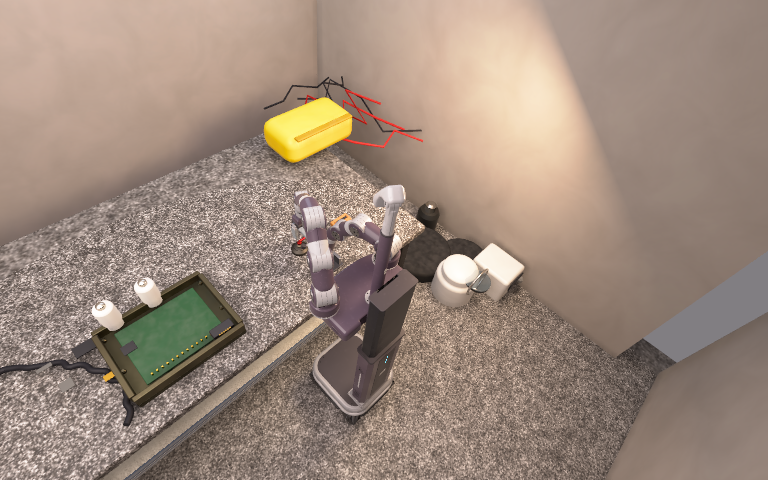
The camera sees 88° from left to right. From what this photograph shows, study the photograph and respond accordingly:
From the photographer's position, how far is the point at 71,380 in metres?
1.747

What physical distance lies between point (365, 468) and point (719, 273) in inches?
91.51

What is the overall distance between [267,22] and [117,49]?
1122mm

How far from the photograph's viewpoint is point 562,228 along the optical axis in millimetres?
2797

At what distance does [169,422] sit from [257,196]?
4.611ft

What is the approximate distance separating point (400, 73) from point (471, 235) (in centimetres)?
146.9

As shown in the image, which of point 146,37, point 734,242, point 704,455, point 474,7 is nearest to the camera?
point 704,455

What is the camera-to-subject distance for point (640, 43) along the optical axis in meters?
1.939

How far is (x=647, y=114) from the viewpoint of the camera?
2072 mm

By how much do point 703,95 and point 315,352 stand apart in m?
2.652

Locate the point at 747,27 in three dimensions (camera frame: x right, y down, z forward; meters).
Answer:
(1.514, -0.885, 1.655)

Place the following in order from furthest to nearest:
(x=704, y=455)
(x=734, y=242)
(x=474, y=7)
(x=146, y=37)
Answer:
(x=146, y=37) → (x=474, y=7) → (x=734, y=242) → (x=704, y=455)

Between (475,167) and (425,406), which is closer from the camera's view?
(425,406)

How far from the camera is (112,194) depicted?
309.9cm

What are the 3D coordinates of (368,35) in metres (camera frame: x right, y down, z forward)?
(-0.123, -1.622, 3.152)

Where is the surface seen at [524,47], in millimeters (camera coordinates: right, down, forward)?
(828, -1134, 2341)

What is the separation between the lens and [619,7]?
6.314 ft

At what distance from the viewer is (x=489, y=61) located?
2.542 meters

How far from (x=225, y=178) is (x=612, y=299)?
110.95 inches

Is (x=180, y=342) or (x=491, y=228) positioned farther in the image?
(x=491, y=228)

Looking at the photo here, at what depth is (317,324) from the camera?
2390 mm

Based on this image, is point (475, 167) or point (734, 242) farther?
point (475, 167)

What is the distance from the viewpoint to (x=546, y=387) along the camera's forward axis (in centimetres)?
285.3
